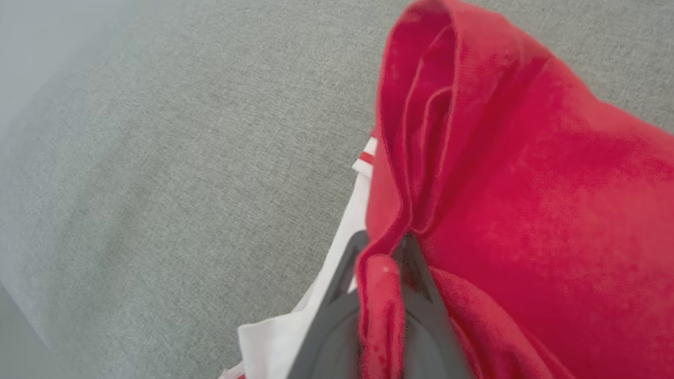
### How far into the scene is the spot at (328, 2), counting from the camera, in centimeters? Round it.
28cm.

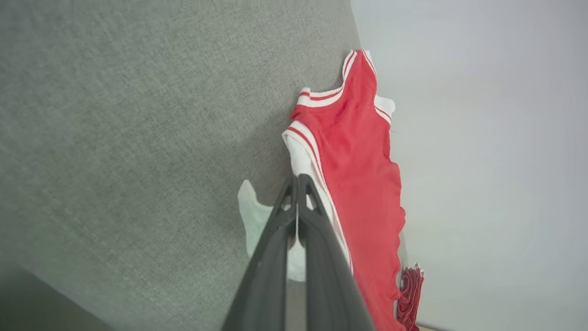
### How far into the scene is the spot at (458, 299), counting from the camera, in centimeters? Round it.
101cm.

